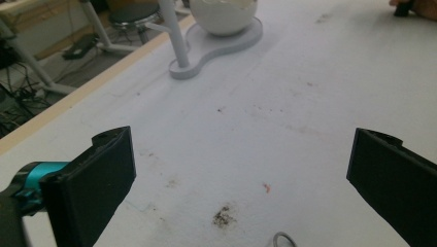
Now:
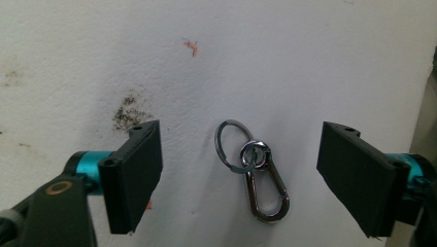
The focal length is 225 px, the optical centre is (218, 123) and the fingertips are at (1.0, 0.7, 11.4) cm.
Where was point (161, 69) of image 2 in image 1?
[247, 196]
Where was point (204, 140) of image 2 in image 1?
[265, 245]
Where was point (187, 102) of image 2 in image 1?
[259, 218]
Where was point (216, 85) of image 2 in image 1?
[279, 212]
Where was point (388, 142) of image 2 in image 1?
out of view
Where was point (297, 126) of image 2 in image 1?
out of view
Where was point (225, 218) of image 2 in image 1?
out of view
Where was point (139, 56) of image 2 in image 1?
[237, 186]
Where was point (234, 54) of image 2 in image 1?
[292, 196]
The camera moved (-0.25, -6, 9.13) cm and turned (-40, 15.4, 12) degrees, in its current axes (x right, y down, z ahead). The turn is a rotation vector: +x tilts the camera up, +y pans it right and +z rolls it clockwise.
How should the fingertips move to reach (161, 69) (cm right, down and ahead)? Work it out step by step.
Match in image 1: (247, 196)
Lens distortion: small
Without the rotation = (247, 196) rotated by (40, -15.4, -12) degrees = (181, 31)
Parallax in y = 31 - 69 = -38 px
Pixels from centre = 31 - 123 = -92 px
Depth = (focal length * move down - pixels from centre * move ahead) / parallax = (225 * (-6) - (-92) * 9.13) / (-38) = (-1350 - (-839.96)) / (-38) = -510.04 / (-38) = 13.4 cm
Right of the camera = (x - centre x) * depth / focal length = (161 - 218) * 13.4 / 225 = -3.4 cm
Down from the camera = (y - centre y) * depth / focal length = (69 - 123) * 13.4 / 225 = -3.2 cm
From the fingertips = (right, down, depth) - fingertips = (-3.4, -3.2, 13.4) - (1.0, 0.7, 11.4) = (-4.4, -3.9, 2.0) cm
Between the fingers? no
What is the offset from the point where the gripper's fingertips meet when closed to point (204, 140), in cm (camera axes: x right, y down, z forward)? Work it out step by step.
Match in image 1: (265, 245)
Lens distortion: small
Without the rotation = (265, 245) rotated by (40, -15.4, -12) degrees = (206, 72)
Parallax in y = 72 - 140 = -68 px
Pixels from centre = 72 - 123 = -51 px
Depth = (focal length * move down - pixels from centre * move ahead) / parallax = (225 * (-6) - (-51) * 9.13) / (-68) = (-1350 - (-465.63)) / (-68) = -884.37 / (-68) = 13.0 cm
Right of the camera = (x - centre x) * depth / focal length = (204 - 218) * 13.0 / 225 = -0.8 cm
Down from the camera = (y - centre y) * depth / focal length = (140 - 123) * 13.0 / 225 = 1.0 cm
From the fingertips = (right, down, depth) - fingertips = (-0.8, 1.0, 13.0) - (1.0, 0.7, 11.4) = (-1.8, 0.3, 1.6) cm
Between the fingers? no
